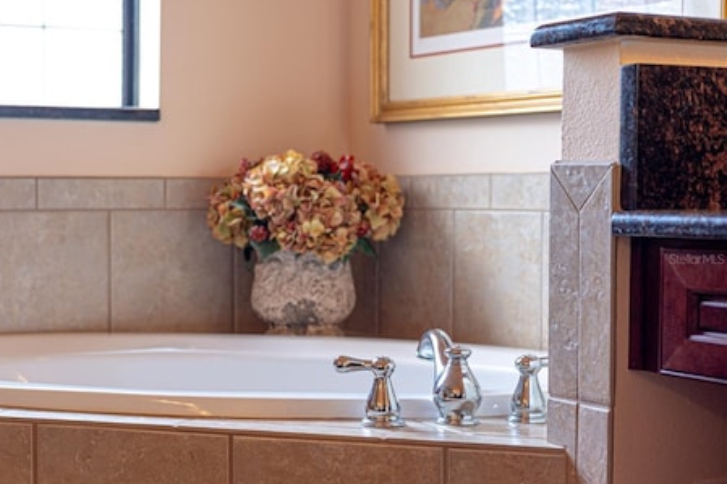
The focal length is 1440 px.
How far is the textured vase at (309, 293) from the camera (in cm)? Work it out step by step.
Opposite edges: (250, 293), (356, 293)
Physical size: about 27.0 cm
Size in pixels = 356 - 250 = 106 px
Depth = focal length * physical size / size in pixels = 1440 * 27.0 / 106 = 366.8 cm
